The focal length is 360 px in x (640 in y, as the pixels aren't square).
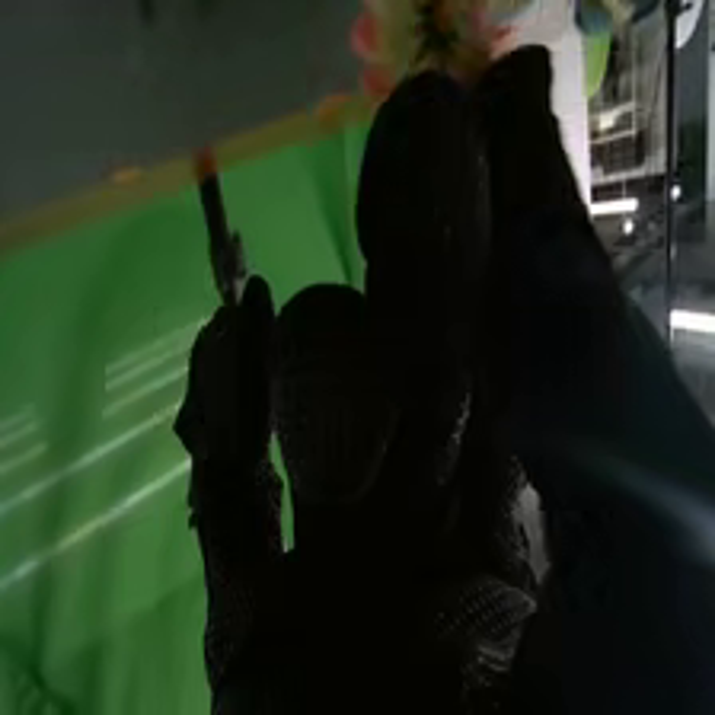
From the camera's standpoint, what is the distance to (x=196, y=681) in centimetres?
127.6

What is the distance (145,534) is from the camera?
3.924ft

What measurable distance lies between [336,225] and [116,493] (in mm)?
905

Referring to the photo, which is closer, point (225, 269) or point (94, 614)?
point (225, 269)

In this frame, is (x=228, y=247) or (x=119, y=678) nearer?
(x=228, y=247)

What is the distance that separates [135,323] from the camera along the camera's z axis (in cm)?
114.4

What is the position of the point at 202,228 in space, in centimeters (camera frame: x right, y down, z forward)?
(-51.5, -23.2, 116.8)

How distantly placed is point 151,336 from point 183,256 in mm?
179

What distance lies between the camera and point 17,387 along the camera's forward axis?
103.7 cm

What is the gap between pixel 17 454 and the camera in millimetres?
1050

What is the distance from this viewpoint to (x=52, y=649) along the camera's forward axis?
1.120 meters

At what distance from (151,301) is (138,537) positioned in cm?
44.5

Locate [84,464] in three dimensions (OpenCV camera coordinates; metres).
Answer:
(-0.868, 0.193, 1.121)

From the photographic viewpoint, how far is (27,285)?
102.4 centimetres

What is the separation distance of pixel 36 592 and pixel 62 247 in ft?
1.963

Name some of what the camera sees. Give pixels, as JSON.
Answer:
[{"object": "pink-and-yellow bloom", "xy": [429, 23]}]

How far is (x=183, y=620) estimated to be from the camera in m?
1.245
